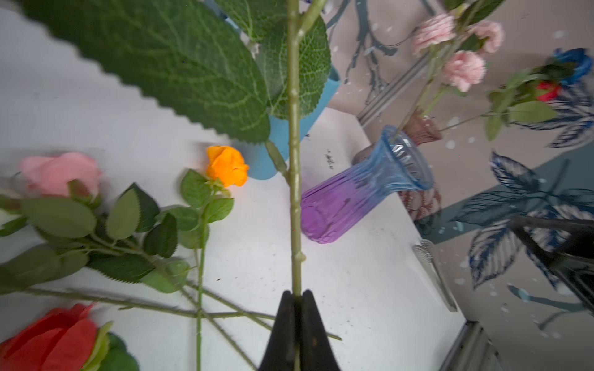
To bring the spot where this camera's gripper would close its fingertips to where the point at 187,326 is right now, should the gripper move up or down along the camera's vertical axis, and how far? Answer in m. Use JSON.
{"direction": "down", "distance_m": 0.108}

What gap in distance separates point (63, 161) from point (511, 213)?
0.88 m

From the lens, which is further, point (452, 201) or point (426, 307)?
point (452, 201)

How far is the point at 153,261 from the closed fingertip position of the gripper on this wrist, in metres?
0.22

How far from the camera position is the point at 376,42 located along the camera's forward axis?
0.60 meters

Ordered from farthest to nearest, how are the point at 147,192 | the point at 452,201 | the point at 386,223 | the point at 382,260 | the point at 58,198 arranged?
the point at 452,201 → the point at 386,223 → the point at 382,260 → the point at 147,192 → the point at 58,198

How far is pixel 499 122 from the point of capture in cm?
47.8

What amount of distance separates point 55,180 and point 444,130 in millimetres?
854

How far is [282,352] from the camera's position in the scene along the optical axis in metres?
0.06

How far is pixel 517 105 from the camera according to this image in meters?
0.45

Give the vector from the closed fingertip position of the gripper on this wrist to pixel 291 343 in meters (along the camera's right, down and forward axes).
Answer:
(0.000, -0.003, -0.028)

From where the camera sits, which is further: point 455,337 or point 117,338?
point 455,337

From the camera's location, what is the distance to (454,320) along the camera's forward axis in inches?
21.55

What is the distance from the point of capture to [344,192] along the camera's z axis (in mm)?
336

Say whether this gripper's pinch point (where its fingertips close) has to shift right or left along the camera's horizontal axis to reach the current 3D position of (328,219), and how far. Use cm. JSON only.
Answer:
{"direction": "right", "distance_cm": 5.8}

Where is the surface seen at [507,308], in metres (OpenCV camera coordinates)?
(0.568, 0.321, 0.559)

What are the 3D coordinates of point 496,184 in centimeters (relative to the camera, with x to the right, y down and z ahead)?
(54.5, 0.8, 56.5)

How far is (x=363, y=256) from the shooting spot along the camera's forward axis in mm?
467

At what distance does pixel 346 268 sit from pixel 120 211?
0.38m

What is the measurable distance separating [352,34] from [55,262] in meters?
0.69

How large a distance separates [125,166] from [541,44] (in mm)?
897

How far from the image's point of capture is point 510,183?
1.786ft

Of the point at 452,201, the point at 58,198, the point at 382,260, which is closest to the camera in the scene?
the point at 58,198

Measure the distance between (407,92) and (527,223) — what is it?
64.2 cm

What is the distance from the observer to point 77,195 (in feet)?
0.71

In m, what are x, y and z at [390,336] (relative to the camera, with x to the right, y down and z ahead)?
(0.184, 0.282, 0.403)
